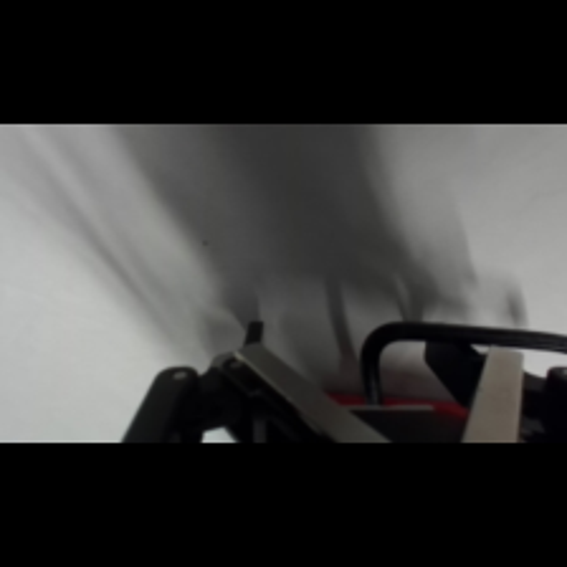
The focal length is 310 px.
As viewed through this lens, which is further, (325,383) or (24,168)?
(325,383)

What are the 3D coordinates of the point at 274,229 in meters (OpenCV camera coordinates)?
(-0.005, -0.028, 0.147)

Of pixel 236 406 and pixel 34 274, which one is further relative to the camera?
pixel 34 274

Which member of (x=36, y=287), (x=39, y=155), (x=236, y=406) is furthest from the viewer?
(x=36, y=287)

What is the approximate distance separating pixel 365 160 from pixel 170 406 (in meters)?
0.12

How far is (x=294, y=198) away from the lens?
0.14 meters

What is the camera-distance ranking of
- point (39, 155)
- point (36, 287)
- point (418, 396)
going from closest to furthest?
point (39, 155), point (36, 287), point (418, 396)

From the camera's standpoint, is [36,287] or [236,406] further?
[36,287]

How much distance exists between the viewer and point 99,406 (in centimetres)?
18.4

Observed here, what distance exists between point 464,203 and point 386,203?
0.124 ft

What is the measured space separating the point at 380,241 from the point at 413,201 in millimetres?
24

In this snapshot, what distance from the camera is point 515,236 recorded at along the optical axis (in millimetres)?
152

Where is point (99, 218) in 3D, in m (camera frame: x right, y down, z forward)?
(-0.086, -0.032, 0.143)

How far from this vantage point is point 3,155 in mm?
133

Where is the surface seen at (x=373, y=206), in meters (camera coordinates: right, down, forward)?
(0.042, -0.038, 0.145)

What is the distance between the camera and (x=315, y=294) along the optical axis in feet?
0.53

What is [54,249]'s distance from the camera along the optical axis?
148 millimetres

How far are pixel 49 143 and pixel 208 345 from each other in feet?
0.39

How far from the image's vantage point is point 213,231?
0.15 m

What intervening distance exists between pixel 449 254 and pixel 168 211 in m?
0.14

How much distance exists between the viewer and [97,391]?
180 millimetres

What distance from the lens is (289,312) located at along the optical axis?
0.16 m
